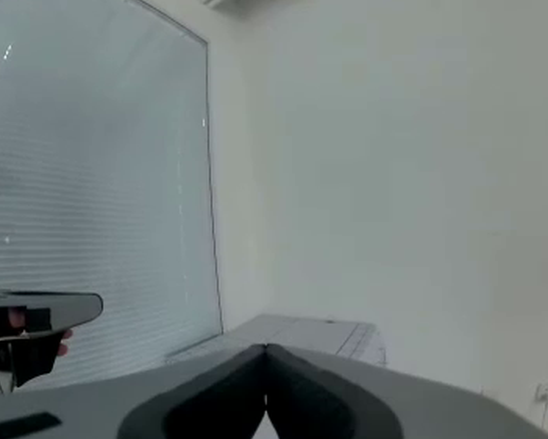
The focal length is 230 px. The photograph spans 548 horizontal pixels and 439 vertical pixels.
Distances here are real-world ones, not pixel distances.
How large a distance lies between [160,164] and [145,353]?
71.6 centimetres

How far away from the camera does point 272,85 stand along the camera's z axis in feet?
4.103

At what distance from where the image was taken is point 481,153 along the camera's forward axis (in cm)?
70.6

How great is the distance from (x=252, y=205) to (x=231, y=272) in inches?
15.19

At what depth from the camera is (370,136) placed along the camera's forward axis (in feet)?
3.105

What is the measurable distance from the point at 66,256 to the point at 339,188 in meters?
1.042

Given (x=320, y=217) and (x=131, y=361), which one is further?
(x=320, y=217)

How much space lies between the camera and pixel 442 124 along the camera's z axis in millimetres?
788

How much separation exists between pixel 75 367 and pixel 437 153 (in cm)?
144.0

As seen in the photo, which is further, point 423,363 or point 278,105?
point 278,105

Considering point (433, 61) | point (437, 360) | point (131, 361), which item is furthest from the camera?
point (433, 61)

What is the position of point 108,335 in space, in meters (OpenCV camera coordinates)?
(-0.531, 0.366, 0.610)

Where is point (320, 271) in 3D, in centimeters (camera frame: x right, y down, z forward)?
(21.1, 23.0, 103.1)

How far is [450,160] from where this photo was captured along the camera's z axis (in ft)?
2.530

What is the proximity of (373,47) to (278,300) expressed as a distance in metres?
1.316

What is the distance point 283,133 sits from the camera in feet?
3.898

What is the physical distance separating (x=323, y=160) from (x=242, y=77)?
831 mm

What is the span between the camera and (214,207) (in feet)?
3.469

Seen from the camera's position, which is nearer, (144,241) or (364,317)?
(144,241)

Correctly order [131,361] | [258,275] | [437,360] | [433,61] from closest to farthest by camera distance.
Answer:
1. [131,361]
2. [437,360]
3. [433,61]
4. [258,275]

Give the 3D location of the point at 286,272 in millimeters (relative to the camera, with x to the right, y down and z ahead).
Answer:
(61, 258, 1125)

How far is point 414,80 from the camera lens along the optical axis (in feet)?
2.778

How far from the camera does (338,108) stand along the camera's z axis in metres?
1.035
